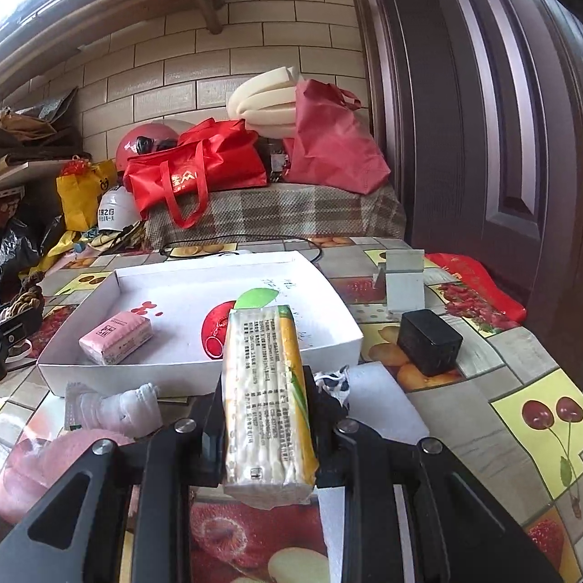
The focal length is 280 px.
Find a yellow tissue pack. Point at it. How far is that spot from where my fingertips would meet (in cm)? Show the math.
Where the fingertips would meet: pixel (268, 377), depth ≈ 12.9 cm
Yellow tissue pack: pixel (265, 392), depth ≈ 8.8 cm
Ahead = object depth − fingertip depth = 8.8 − 12.9 = -4.1 cm
Right of the fingertips ≈ -0.2 cm
Down from the fingertips ≈ -0.7 cm
Distance = √(ahead² + right² + down²) = √((-4.1)² + (-0.2)² + (-0.7)²) = 4.2 cm
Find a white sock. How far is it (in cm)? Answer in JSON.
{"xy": [111, 408], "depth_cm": 15.8}
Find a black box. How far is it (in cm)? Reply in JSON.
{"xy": [428, 339], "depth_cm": 21.8}
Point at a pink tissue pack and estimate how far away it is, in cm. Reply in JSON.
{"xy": [115, 335], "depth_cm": 25.0}
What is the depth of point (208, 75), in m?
0.803
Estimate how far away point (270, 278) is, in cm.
43.2
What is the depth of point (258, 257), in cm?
42.7
